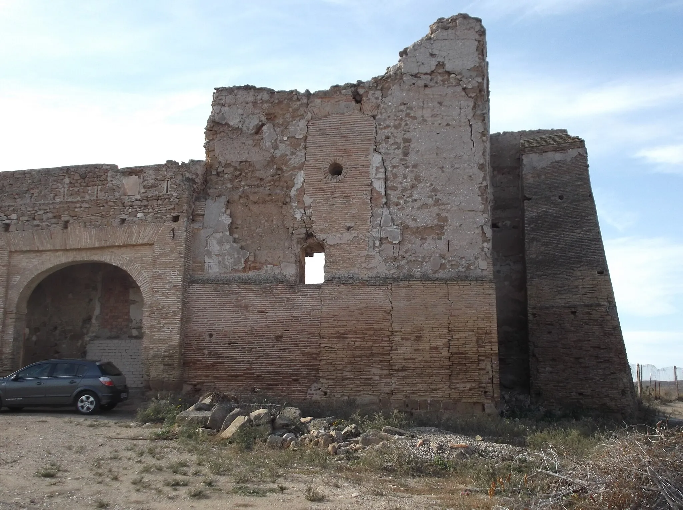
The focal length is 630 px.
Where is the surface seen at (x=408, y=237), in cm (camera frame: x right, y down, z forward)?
(127, -32, 1199)

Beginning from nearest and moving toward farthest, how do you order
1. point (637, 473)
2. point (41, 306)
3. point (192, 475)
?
point (637, 473), point (192, 475), point (41, 306)

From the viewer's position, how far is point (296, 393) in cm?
1173

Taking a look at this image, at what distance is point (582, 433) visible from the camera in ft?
30.9

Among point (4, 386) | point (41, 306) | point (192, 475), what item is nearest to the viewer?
point (192, 475)

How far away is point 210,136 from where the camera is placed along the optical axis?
43.8 ft

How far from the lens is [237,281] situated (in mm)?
12445

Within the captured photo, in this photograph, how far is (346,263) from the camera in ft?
39.7

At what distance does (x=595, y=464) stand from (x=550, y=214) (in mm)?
9325

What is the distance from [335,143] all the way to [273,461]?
684cm

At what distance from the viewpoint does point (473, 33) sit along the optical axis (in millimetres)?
12445

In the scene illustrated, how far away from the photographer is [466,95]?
12.3 m

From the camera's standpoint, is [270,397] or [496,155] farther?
[496,155]

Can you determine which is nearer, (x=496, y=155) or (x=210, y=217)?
(x=210, y=217)

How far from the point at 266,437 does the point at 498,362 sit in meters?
5.58

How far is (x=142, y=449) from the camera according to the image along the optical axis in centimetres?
848

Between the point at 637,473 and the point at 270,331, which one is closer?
the point at 637,473

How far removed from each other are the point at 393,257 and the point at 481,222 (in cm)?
177

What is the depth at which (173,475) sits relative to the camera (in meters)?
7.23

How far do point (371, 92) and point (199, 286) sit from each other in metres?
5.19

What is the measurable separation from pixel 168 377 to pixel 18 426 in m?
2.81

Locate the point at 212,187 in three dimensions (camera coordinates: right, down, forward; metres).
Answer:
(-2.71, -1.41, 13.23)

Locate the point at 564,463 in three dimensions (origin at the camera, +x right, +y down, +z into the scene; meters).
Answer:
(2.38, 2.22, 6.74)
